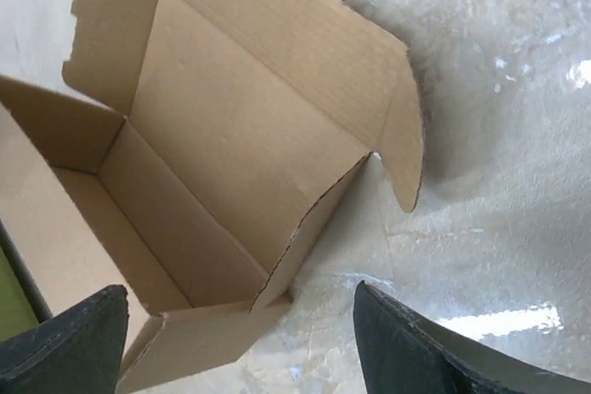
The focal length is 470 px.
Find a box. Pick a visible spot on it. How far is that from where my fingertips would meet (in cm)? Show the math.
Where the fingertips would meet: at (238, 295), depth ≈ 14.9 cm
Box: at (248, 92), depth ≈ 24.0 cm
Forward = object depth − fingertip depth = 24.0 − 14.9 = 9.1 cm
Right of the fingertips ≈ 0.4 cm
Down from the fingertips ≈ -9.3 cm
Distance = √(forward² + right² + down²) = √(9.1² + 0.4² + (-9.3)²) = 13.0 cm
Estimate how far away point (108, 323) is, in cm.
12.8
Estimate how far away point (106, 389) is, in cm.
12.6
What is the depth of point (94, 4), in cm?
26.4
